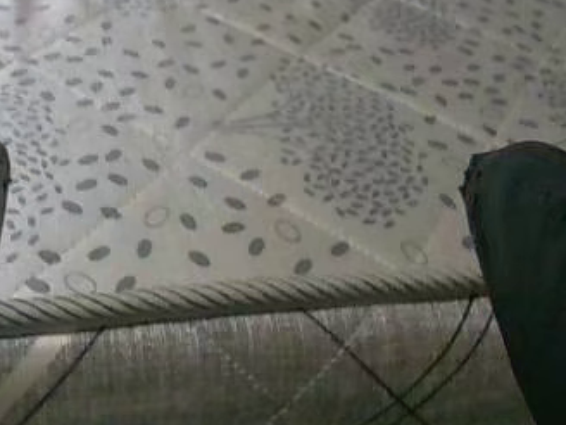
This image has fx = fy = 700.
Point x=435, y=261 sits 0.289m from the camera.
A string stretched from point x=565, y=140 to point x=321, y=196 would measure 0.140m.
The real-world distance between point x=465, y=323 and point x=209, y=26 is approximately 0.201m.
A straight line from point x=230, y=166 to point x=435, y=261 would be 0.090m long.
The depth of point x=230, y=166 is 0.301m.
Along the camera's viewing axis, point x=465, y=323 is 0.281m out.
